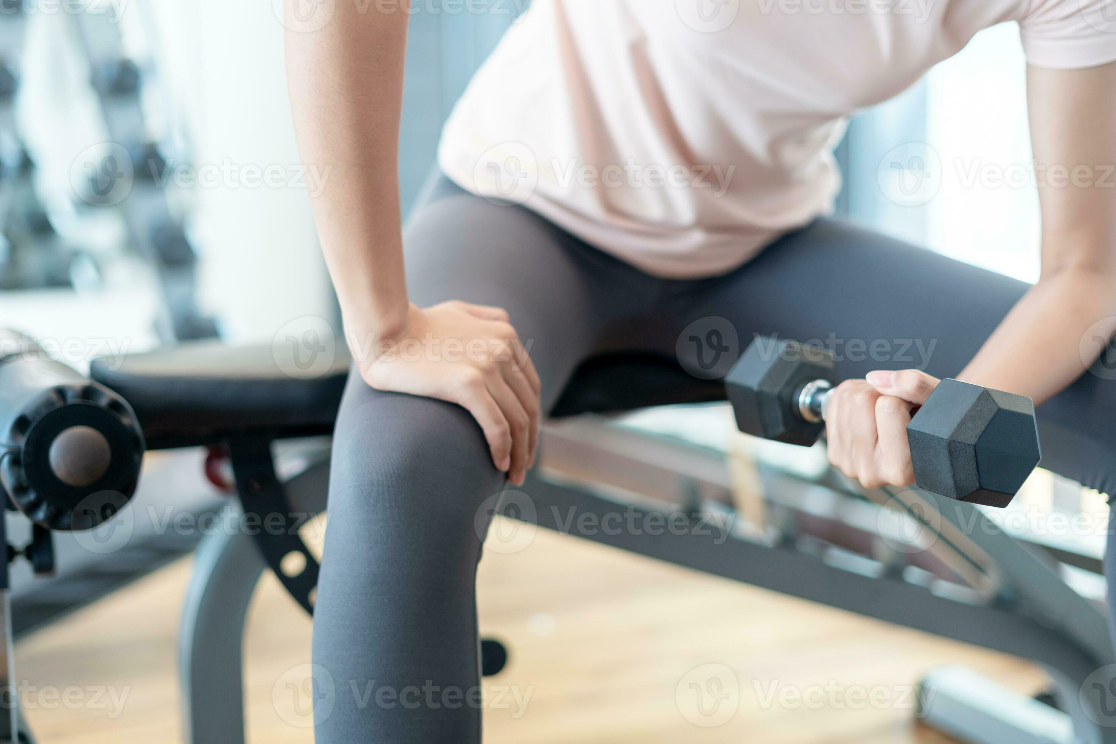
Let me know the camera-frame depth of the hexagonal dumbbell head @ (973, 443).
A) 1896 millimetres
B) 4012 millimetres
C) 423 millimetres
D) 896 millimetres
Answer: D
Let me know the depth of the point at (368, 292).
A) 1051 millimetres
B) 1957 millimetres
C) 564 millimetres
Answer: A
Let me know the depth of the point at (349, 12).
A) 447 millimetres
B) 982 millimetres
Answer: B
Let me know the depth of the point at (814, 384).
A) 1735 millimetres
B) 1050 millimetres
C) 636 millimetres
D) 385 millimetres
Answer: B
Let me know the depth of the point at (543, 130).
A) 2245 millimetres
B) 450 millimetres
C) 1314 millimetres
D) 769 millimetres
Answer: C
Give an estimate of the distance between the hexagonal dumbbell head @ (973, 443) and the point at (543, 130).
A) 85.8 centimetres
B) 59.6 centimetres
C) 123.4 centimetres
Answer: B
